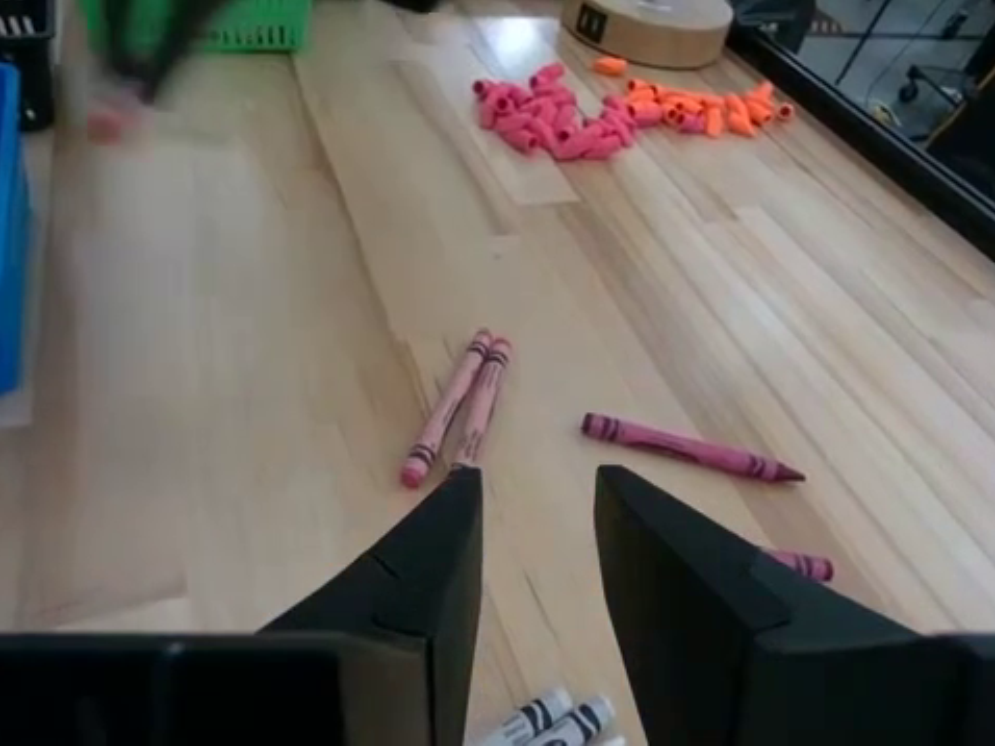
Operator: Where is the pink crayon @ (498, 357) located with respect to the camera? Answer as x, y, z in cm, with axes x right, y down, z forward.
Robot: 0.6, -0.8, 29.0
